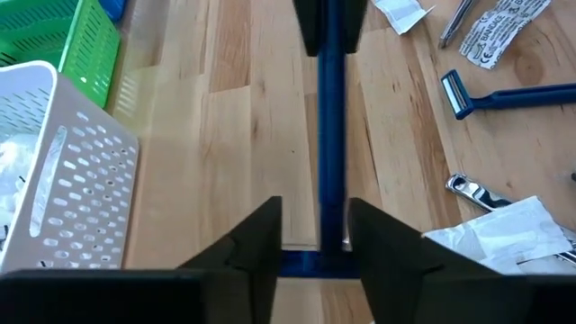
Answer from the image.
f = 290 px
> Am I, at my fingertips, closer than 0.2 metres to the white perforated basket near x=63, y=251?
yes
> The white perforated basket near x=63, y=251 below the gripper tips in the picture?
yes
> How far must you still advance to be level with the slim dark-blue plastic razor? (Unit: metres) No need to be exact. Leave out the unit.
0.08
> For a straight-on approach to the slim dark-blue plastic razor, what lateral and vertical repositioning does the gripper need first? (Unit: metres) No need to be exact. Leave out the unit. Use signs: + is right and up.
[+0.15, +0.04]
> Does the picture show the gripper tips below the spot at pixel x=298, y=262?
no
